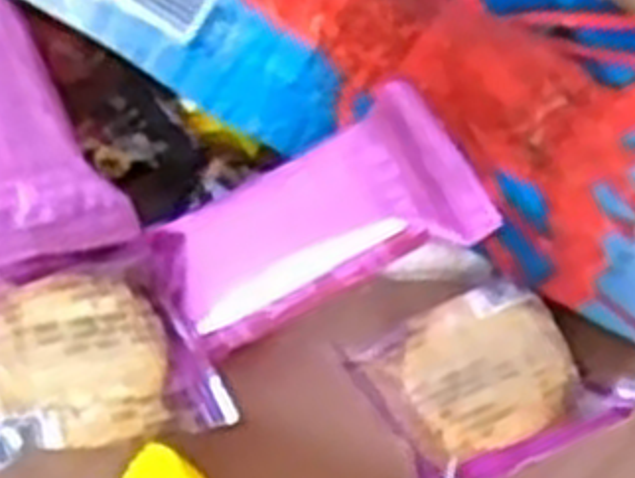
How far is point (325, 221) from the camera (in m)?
0.364
